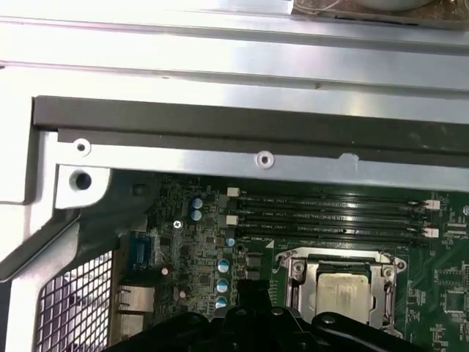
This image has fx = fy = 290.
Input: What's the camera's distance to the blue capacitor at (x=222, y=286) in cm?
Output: 21.6
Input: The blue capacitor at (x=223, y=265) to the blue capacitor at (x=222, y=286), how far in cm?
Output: 1.6
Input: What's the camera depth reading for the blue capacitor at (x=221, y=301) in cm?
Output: 21.7
